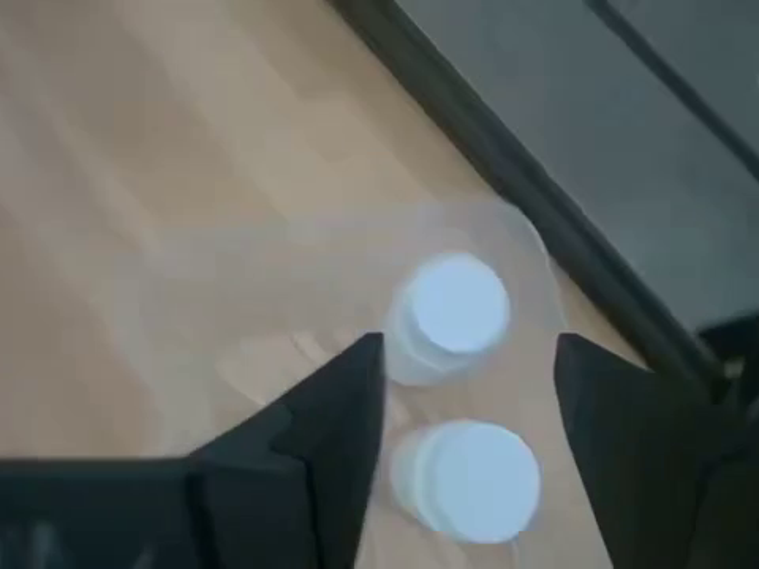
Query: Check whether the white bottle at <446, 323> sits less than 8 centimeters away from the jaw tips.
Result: Yes.
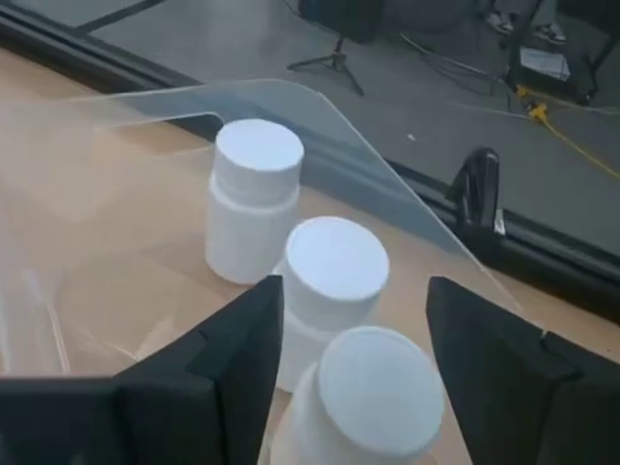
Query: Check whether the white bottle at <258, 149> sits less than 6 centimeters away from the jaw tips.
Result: No.
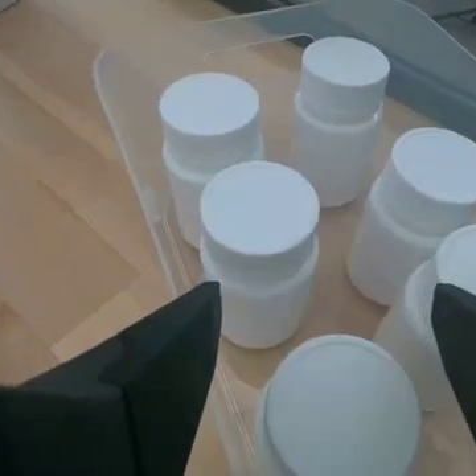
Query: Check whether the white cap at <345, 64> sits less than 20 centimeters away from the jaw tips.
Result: Yes.
